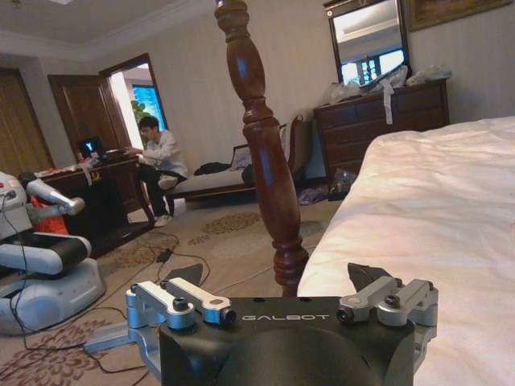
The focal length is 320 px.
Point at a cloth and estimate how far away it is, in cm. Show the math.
Pixel: (163, 154)
Opposite edges: (163, 170), (173, 137)
Apparent size = sqrt((173 - 163)**2 + (170 - 137)**2) = 34 px
True size ~ 39.6 cm
Depth = focal length * true size / apparent size = 320 * 39.6 / 34 = 372.7 cm
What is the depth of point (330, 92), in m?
3.143
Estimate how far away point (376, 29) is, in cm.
316.3
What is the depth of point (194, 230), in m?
3.040
